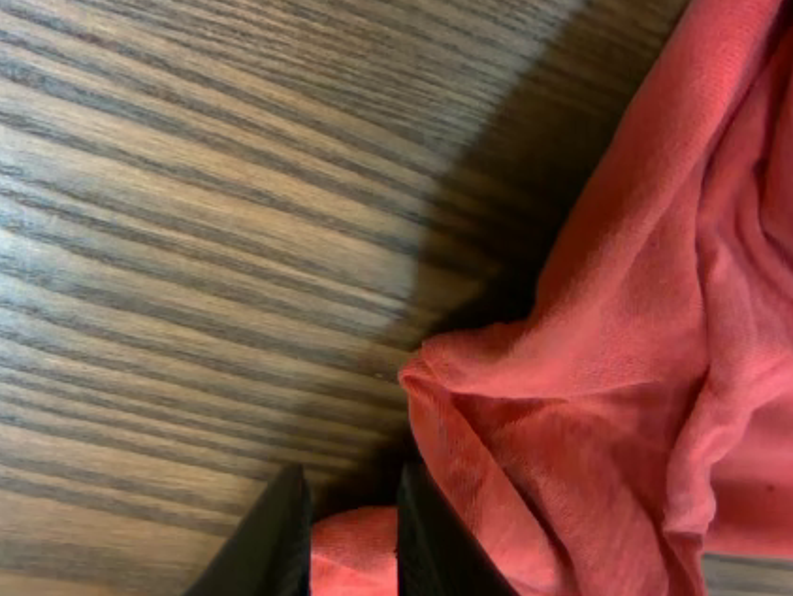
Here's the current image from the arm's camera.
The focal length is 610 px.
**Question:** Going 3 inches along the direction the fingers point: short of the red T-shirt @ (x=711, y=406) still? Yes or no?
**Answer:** no

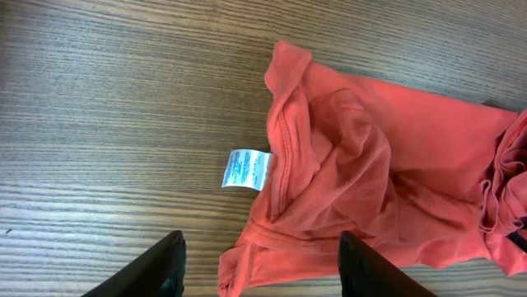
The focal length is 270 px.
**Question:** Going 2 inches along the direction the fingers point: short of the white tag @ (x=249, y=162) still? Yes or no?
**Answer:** yes

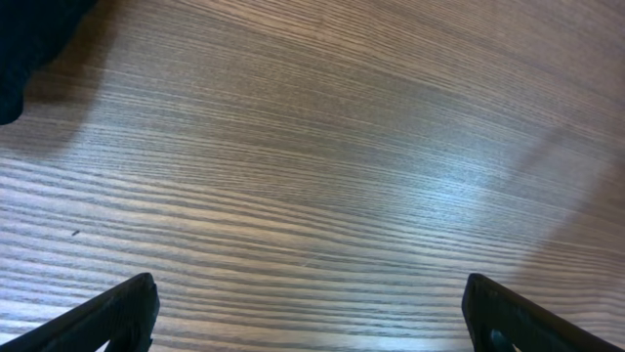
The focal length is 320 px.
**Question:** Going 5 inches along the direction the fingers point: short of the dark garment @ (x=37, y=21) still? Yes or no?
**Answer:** no

